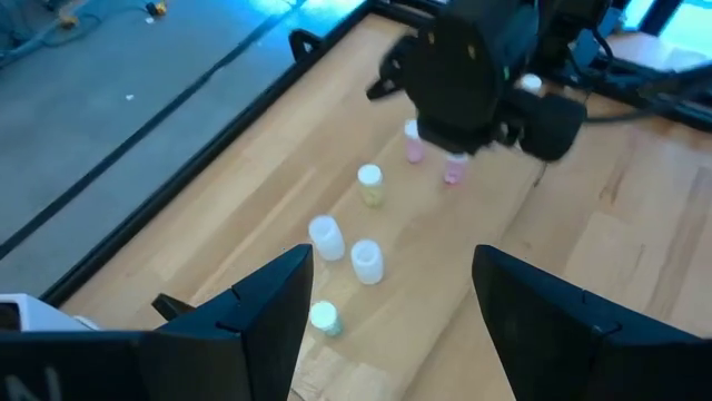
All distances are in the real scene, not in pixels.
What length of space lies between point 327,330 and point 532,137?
0.838ft

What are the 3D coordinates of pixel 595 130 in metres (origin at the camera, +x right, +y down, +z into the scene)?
(0.365, -0.112, 0.550)

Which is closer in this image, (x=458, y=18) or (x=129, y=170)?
(x=458, y=18)

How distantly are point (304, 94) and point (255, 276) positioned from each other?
0.61 metres

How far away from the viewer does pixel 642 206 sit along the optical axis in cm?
48.3

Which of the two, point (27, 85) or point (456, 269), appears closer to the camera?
point (456, 269)

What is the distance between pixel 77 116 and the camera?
6.243 feet

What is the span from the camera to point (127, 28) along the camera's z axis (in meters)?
2.26

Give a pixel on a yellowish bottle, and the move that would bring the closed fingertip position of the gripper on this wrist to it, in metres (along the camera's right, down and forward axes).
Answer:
(369, 184), offset (0.002, -0.041, 0.312)

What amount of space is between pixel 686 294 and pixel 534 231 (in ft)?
0.59

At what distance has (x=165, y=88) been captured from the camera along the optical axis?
1.94 meters

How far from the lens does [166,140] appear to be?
1.75m

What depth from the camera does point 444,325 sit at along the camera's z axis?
15.42 inches

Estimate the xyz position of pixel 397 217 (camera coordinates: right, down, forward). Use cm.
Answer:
(4.9, 1.8, 46.0)

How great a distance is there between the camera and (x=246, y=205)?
544 millimetres

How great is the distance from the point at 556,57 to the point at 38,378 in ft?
2.28

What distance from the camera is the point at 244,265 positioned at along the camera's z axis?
0.49 m

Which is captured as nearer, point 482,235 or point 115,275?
point 482,235
